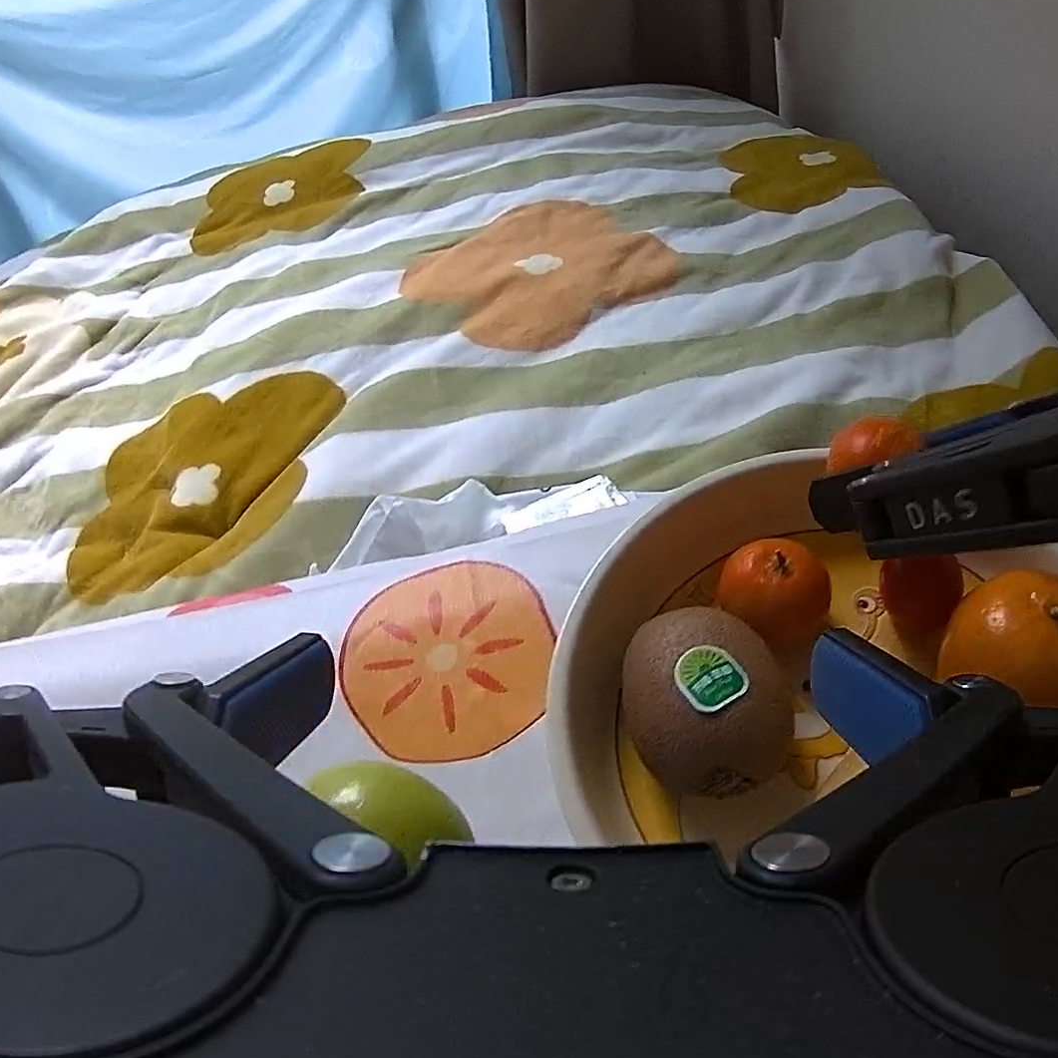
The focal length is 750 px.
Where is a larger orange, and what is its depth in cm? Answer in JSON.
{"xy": [1024, 635], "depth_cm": 19.1}
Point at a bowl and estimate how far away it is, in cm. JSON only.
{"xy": [573, 657], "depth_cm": 22.3}
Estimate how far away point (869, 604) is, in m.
0.257
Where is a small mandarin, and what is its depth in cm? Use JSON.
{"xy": [773, 587], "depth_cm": 23.5}
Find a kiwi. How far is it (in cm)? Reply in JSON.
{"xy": [705, 700], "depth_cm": 19.8}
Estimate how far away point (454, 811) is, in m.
0.194
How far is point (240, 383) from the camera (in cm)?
67.7
